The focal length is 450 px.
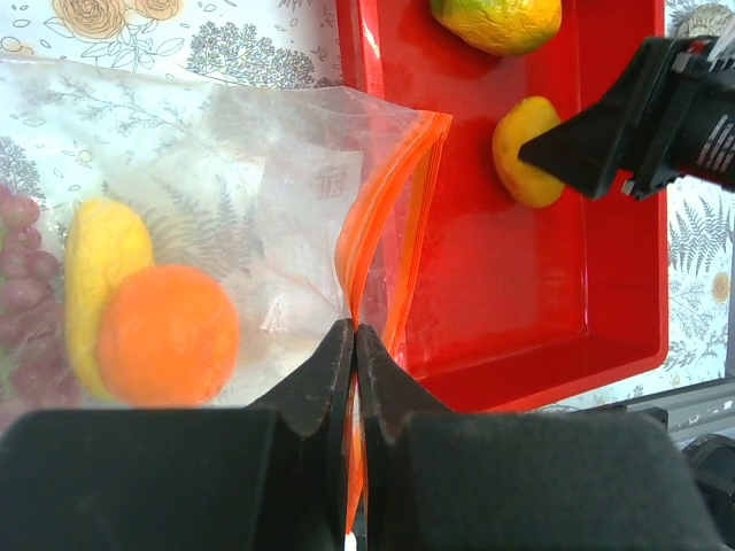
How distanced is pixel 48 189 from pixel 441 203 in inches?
11.29

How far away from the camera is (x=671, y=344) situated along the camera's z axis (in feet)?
1.789

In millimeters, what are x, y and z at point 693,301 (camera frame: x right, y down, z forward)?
(419, 27, 557)

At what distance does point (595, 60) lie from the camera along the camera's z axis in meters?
0.423

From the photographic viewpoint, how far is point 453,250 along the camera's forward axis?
15.60 inches

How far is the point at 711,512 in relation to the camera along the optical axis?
0.371 meters

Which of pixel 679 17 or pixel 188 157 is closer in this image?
pixel 188 157

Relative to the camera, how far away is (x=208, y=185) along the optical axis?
31.5 cm

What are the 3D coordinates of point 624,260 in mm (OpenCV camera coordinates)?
(253, -19, 425)

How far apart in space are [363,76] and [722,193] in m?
0.541

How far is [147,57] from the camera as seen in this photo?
293 millimetres

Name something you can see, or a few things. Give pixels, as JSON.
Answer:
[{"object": "clear zip-top bag", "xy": [263, 218]}]

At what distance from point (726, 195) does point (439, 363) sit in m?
0.470

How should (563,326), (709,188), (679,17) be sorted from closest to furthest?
(563,326), (679,17), (709,188)

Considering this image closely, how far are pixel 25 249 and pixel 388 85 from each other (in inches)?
11.06

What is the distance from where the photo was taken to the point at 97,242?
0.824ft

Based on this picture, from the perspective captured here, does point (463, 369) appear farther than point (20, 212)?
Yes

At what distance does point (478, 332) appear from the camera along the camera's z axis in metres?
0.414
